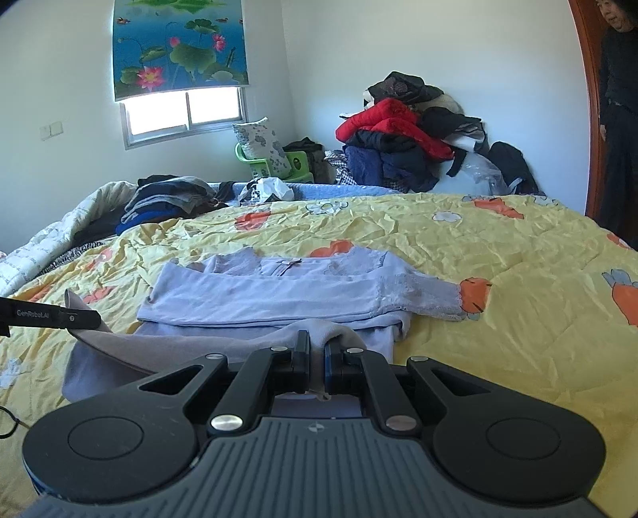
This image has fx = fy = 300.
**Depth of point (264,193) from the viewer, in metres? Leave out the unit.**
0.91

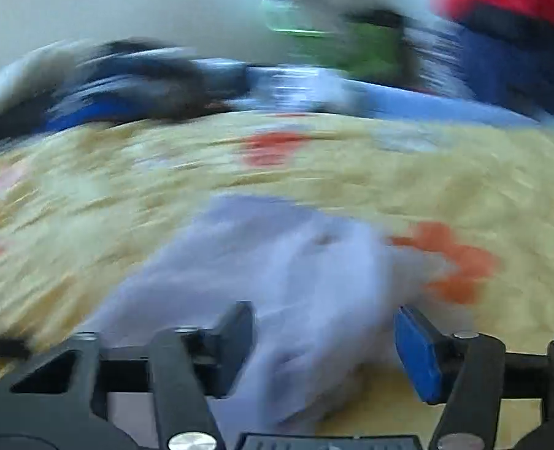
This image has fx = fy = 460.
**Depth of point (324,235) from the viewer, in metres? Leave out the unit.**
0.31

